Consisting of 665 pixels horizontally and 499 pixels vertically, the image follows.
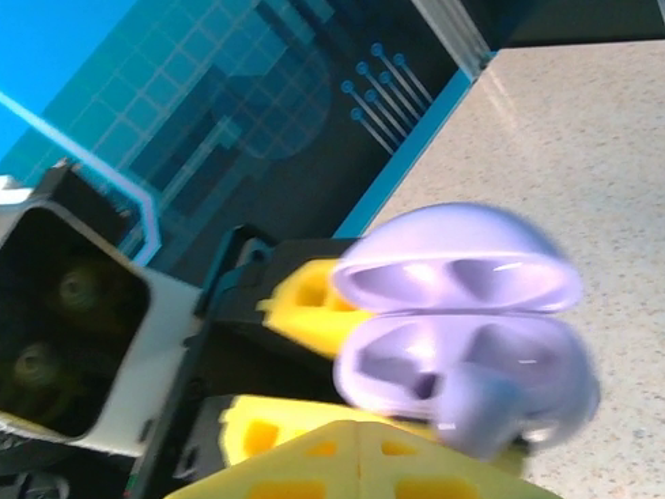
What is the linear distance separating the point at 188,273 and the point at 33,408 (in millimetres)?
653

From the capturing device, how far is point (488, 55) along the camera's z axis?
85.9 cm

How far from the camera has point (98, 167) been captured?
26.10 inches

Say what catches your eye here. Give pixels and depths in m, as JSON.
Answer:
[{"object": "earbud", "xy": [492, 408], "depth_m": 0.084}, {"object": "case", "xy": [460, 354], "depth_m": 0.098}]

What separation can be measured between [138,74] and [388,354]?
0.646m

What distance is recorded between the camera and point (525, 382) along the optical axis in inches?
3.50

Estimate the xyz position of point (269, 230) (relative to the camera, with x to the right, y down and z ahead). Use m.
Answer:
(-0.092, -0.028, 0.797)

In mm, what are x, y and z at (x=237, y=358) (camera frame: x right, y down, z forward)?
(-27, 31, 153)

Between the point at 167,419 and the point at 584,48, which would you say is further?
the point at 584,48

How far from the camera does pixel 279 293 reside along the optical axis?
0.139 meters

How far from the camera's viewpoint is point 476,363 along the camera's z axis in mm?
96

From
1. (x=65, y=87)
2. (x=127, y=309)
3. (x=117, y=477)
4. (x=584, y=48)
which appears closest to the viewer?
(x=127, y=309)

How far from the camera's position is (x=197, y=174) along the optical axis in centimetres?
72.5

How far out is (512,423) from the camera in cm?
8.5

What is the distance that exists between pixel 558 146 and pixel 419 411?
0.601 meters

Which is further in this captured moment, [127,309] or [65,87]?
[65,87]

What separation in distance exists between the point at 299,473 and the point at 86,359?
3.07 inches

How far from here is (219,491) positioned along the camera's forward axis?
0.222ft
